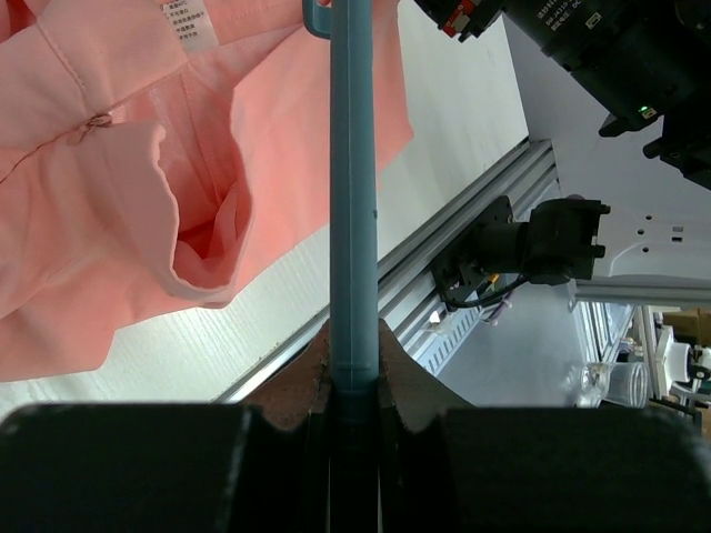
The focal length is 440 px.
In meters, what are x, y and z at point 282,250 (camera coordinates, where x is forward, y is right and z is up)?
(0.327, -0.054, 0.012)

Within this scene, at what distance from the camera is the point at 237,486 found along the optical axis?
3.5 cm

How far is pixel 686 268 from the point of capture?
1.341 ft

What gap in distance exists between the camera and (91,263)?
0.704 feet

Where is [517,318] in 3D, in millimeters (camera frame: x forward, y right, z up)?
(639, 243, -78)

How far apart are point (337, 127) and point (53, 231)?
0.167m

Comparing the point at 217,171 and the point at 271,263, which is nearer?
the point at 217,171

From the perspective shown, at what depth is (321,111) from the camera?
299 millimetres

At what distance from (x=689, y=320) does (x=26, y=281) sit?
2349mm

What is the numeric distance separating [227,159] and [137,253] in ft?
0.263

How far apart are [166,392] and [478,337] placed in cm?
39.7

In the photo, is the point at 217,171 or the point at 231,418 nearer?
the point at 231,418

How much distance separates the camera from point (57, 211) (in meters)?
0.196

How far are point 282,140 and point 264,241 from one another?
0.233ft

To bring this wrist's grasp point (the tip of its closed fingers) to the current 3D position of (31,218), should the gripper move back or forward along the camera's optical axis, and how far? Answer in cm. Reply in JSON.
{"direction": "forward", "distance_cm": 4.4}

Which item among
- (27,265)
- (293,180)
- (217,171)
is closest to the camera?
(27,265)

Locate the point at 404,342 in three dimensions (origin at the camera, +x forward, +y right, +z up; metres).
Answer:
(0.454, 0.053, -0.081)

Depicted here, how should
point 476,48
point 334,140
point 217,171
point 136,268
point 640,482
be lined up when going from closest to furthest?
1. point 640,482
2. point 334,140
3. point 136,268
4. point 217,171
5. point 476,48

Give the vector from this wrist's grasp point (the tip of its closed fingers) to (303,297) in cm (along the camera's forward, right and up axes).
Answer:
(21.3, -4.1, -0.8)

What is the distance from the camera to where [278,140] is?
0.287m

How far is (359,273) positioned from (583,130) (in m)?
0.744

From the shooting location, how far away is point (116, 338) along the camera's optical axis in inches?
10.27

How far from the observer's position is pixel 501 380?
0.606 metres

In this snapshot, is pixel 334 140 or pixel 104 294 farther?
pixel 104 294

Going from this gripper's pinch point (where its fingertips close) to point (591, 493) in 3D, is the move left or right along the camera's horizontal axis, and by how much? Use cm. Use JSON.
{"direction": "right", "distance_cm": 1.8}

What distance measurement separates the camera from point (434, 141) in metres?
0.502

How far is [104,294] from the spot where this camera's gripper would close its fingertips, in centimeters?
15.5
